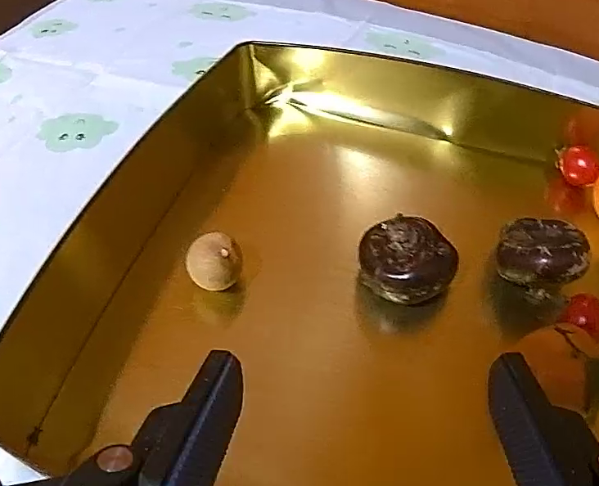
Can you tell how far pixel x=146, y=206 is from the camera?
10.0 inches
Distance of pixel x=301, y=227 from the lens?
10.5 inches
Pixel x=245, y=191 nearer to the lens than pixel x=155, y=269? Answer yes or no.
no
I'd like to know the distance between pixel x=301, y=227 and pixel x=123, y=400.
5.0 inches
